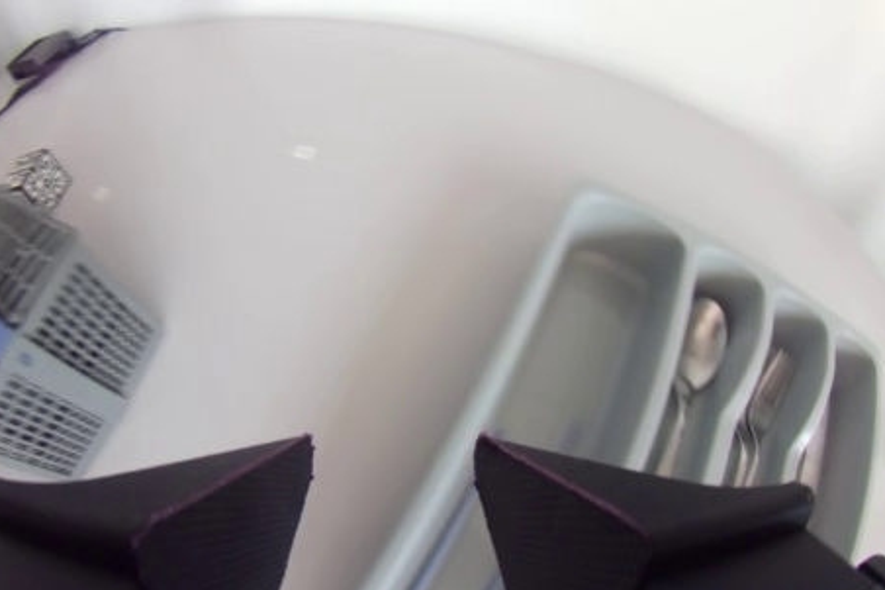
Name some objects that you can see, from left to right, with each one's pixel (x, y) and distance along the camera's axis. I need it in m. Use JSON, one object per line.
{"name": "metal spoon", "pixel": [705, 340], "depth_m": 0.237}
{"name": "metal fork", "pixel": [770, 389], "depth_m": 0.225}

